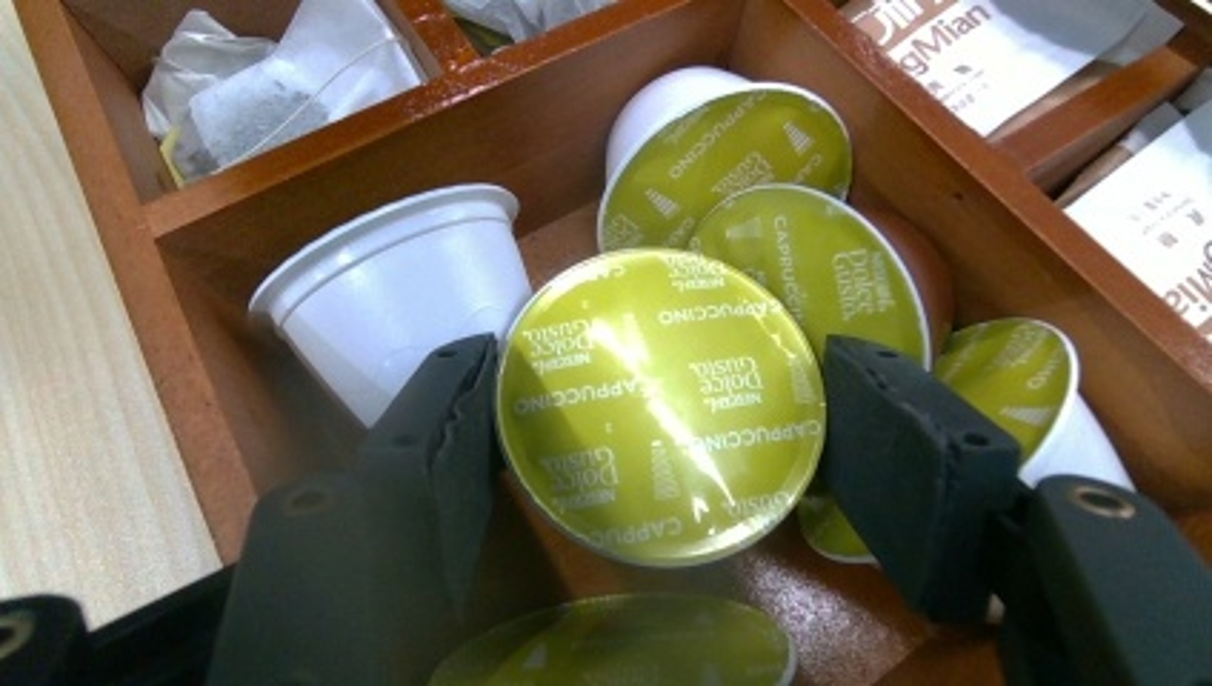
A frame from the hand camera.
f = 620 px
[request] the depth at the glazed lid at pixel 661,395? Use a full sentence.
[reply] From the viewpoint of this photo, the glazed lid at pixel 661,395 is 8.5 centimeters away.
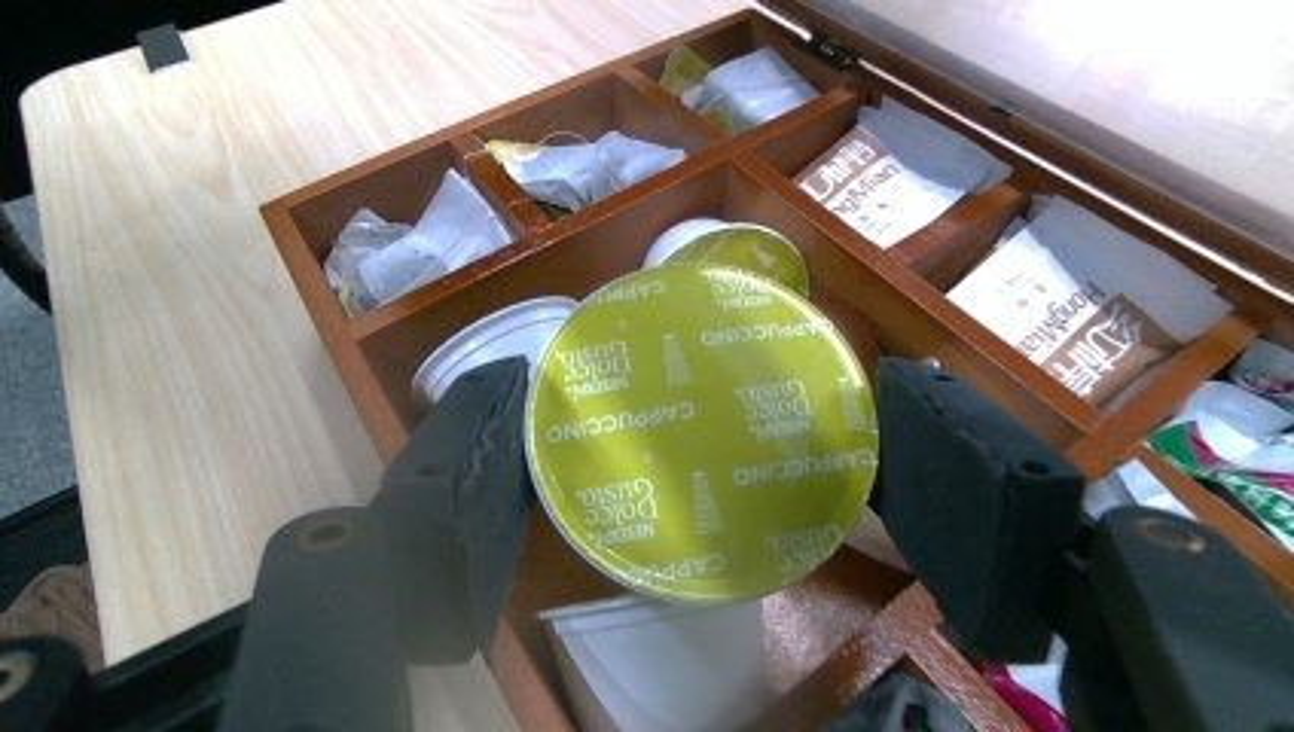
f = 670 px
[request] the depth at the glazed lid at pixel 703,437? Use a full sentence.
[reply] From the viewpoint of this photo, the glazed lid at pixel 703,437 is 8.4 centimeters away.
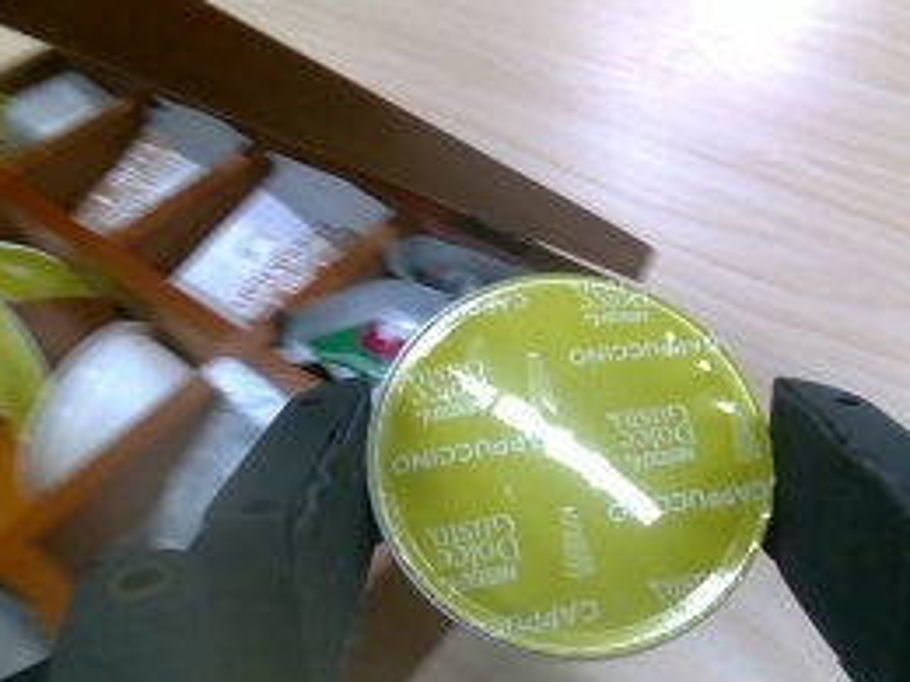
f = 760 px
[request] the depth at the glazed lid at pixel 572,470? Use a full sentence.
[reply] From the viewpoint of this photo, the glazed lid at pixel 572,470 is 8.4 centimeters away.
